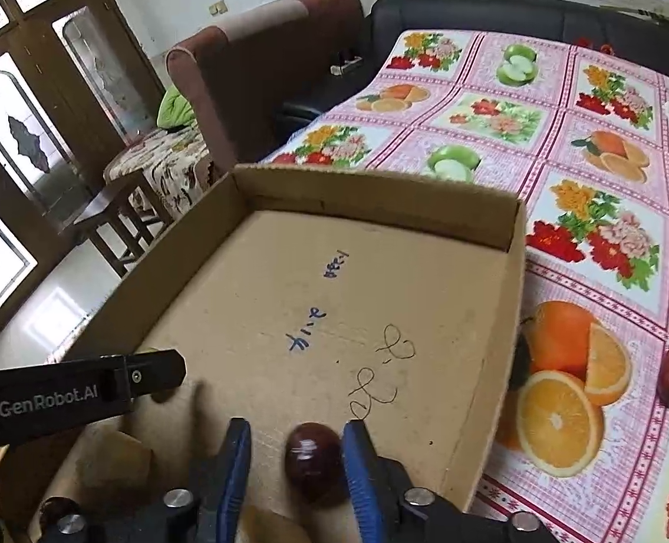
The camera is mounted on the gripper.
Query: what is distance between the spot at column 32, row 122 and the spot at column 182, row 227
Use inches.
Result: Approx. 115.2 in
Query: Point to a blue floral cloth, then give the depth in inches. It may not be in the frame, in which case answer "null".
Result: null
